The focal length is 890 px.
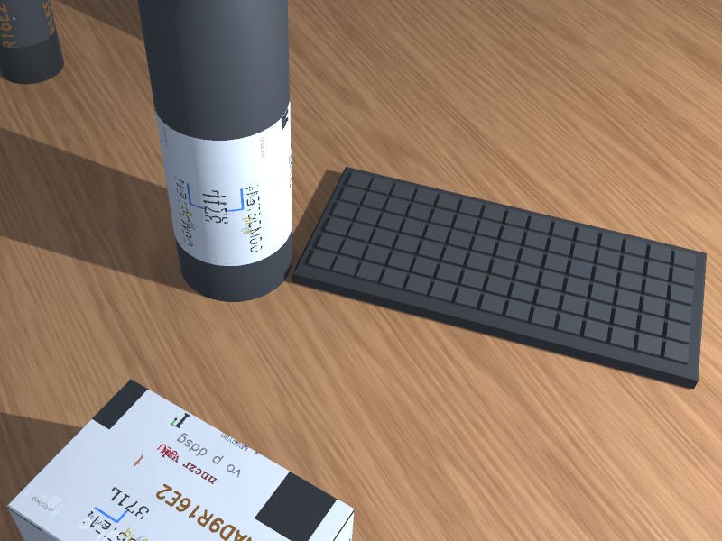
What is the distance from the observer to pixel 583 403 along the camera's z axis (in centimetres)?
62.0

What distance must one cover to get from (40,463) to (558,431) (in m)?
0.340

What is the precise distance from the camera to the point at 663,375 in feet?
2.063

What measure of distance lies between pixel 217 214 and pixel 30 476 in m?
0.205

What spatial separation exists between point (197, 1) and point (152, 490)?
269 millimetres

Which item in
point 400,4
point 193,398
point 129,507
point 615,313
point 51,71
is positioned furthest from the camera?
point 400,4

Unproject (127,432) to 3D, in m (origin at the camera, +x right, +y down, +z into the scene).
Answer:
(-0.133, 0.092, 0.509)

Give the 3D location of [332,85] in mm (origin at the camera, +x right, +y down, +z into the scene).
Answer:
(-27, -178, 855)

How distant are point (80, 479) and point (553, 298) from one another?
13.98 inches

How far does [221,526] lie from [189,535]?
0.017 metres

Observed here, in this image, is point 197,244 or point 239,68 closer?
point 239,68

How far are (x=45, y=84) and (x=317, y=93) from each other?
0.255 m

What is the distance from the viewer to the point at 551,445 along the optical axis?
59.6 cm

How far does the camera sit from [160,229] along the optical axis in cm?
71.5

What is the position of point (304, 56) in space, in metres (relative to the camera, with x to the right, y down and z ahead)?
(-0.056, -0.213, 0.885)

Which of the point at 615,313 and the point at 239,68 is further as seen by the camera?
the point at 615,313

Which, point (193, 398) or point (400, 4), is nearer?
point (193, 398)

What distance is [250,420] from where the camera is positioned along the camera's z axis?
59.9cm

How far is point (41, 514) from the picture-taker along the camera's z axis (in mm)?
473

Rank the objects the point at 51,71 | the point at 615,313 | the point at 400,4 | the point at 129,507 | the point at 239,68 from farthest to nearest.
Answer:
the point at 400,4 → the point at 51,71 → the point at 615,313 → the point at 239,68 → the point at 129,507

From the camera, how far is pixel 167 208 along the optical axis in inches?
28.80

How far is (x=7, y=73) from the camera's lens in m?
0.830

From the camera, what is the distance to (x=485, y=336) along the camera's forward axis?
65.6cm
